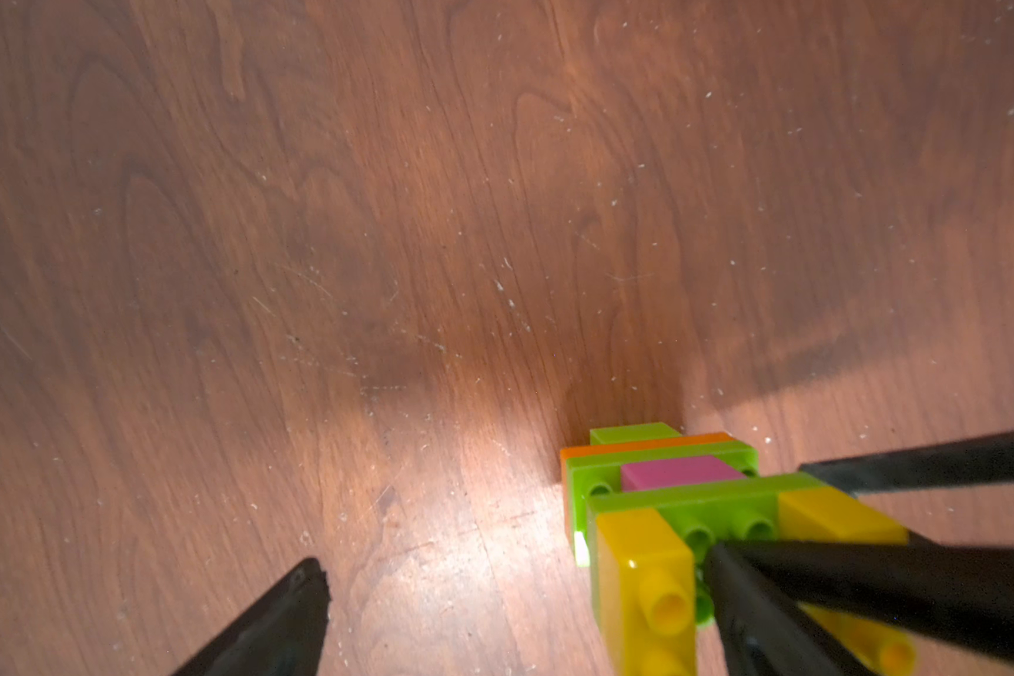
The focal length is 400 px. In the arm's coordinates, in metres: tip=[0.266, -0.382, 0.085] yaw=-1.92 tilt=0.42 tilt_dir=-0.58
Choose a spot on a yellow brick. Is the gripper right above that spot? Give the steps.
Yellow brick: pixel (646, 563)
Going straight down, the gripper lands at: (504, 461)
Gap right in the image: about 0.021 m
Gap up in the image: about 0.013 m (measured parallel to the ground, though from here the point appears below the landing spot)
Image right, in the arm's axes = (cos(yaw), sin(yaw)) = (cos(-1.92), sin(-1.92)) = (-0.342, -0.940)
Image up, in the arm's axes = (-sin(yaw), cos(yaw)) = (0.940, -0.342)
Move = gap right * image right + gap up * image up = 0.021 * (-0.342, -0.940) + 0.013 * (0.940, -0.342) = (0.005, -0.024) m
New position = tip + move = (0.266, -0.382) + (0.005, -0.024) = (0.271, -0.406) m
Distance to move = sqrt(0.005^2 + (-0.024)^2) = 0.025 m
Lined up (within 0.02 m)? 0.025 >= 0.02, so no
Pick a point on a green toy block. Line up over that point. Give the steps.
Green toy block: pixel (591, 477)
Going straight down, the gripper lands at: (504, 461)
Gap right in the image: about 0.024 m
Gap up in the image: about 0.009 m (measured parallel to the ground, though from here the point appears below the landing spot)
Image right, in the arm's axes = (cos(yaw), sin(yaw)) = (cos(-1.92), sin(-1.92)) = (-0.342, -0.940)
Image up, in the arm's axes = (-sin(yaw), cos(yaw)) = (0.940, -0.342)
Move = gap right * image right + gap up * image up = 0.024 * (-0.342, -0.940) + 0.009 * (0.940, -0.342) = (0.000, -0.026) m
New position = tip + move = (0.266, -0.382) + (0.000, -0.026) = (0.266, -0.408) m
Distance to move = sqrt(0.000^2 + (-0.026)^2) = 0.026 m
Already lined up (within 0.02 m)? 0.026 >= 0.02, so no
